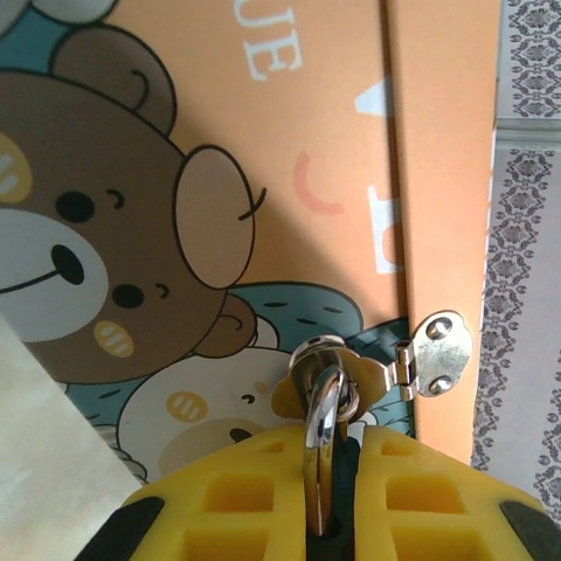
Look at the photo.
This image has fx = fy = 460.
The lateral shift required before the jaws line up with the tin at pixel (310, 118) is 0.003 m to the left.
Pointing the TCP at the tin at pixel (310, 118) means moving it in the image up.
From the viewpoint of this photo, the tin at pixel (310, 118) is 0.060 m away.
